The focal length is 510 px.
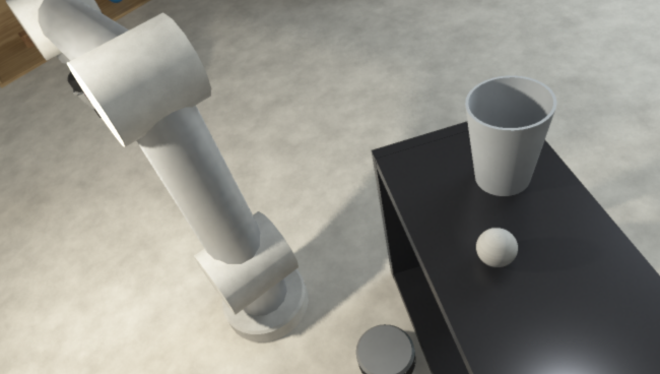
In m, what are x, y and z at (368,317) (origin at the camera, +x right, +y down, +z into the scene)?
(0.061, 0.209, 0.822)

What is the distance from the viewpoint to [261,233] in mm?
745

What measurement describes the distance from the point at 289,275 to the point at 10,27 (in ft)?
5.04

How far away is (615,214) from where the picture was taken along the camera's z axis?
0.87 meters

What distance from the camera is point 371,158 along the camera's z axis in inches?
41.98

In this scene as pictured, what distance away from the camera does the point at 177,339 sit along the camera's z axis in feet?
2.80

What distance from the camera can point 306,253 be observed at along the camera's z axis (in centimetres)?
92.9

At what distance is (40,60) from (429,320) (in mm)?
1497

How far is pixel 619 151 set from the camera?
96.2 centimetres

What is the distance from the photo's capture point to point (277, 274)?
0.75 meters

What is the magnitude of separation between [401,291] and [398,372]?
14.2cm

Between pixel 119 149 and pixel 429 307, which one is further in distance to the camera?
pixel 119 149

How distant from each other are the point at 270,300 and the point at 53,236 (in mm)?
577

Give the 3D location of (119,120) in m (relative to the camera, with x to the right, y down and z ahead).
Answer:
(-0.224, -0.070, 0.539)

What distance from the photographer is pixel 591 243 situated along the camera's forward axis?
0.52m
